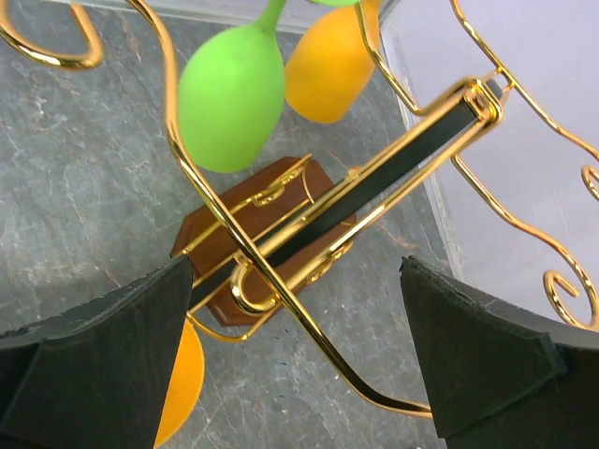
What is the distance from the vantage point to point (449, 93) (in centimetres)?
16.5

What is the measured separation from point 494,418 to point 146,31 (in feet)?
1.640

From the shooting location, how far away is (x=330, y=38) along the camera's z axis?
1.055 feet

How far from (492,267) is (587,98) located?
0.216 metres

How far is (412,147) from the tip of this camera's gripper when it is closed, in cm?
6.8

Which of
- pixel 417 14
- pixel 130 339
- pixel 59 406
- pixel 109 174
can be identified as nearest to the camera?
pixel 59 406

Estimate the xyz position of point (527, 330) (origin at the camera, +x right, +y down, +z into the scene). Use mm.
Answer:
(47, 22, 74)

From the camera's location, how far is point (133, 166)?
380 mm

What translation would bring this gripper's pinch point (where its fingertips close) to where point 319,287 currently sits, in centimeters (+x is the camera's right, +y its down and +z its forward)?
(2.6, 5.6, 27.9)

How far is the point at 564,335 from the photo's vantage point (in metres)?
0.071

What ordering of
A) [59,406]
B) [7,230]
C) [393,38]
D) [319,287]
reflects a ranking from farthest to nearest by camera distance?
1. [393,38]
2. [319,287]
3. [7,230]
4. [59,406]

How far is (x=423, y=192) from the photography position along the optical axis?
1.792ft

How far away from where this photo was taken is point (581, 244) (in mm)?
383

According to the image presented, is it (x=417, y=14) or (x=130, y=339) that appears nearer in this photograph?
(x=130, y=339)

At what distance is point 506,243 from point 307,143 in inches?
11.16

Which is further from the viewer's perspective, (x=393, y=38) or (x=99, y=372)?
(x=393, y=38)

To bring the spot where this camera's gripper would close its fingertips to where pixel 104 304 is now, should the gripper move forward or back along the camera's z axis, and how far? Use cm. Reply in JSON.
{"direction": "back", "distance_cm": 5.5}

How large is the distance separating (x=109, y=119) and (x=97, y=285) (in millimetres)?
175

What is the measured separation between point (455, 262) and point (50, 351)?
531 mm

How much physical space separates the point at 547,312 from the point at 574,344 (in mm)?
438

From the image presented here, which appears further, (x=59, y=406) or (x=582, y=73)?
(x=582, y=73)

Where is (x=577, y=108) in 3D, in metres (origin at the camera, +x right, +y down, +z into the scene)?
(0.291, -0.123, 0.378)

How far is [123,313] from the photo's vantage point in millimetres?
91

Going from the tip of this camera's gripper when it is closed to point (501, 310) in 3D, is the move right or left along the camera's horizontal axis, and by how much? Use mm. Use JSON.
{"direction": "right", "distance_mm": 52}

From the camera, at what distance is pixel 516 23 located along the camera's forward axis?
0.427m

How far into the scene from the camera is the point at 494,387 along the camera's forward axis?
0.079 m

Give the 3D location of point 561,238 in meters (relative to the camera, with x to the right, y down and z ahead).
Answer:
(0.290, 0.014, 0.400)
